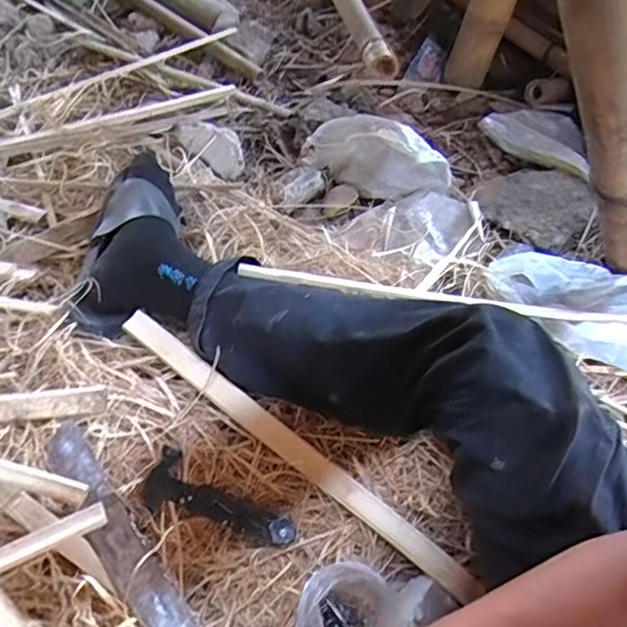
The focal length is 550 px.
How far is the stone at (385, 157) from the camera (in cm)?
88.4
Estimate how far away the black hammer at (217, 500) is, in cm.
55.8
